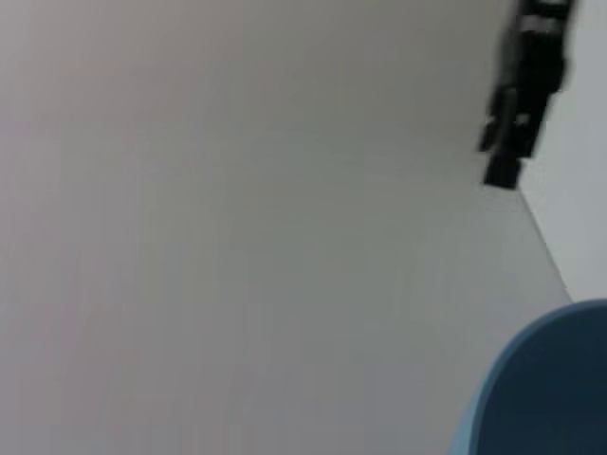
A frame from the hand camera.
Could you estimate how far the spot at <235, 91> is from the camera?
77.5 centimeters
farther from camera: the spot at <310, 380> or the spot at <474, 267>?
the spot at <474, 267>
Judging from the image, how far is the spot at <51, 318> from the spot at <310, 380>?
24.4 centimeters
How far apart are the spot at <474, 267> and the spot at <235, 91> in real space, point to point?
38.7 centimeters
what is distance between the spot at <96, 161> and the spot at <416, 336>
41.6 centimeters
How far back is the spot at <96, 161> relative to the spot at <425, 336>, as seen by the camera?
13.3 centimeters
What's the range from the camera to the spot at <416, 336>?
55.0 centimeters
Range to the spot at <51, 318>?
53.4 centimeters
